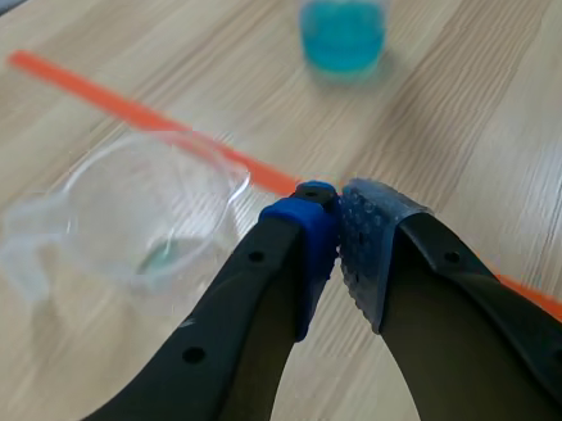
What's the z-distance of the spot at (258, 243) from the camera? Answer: 3 inches
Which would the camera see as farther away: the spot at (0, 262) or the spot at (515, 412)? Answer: The spot at (0, 262)
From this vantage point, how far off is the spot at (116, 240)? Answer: 13 inches
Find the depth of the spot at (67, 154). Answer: 15 inches
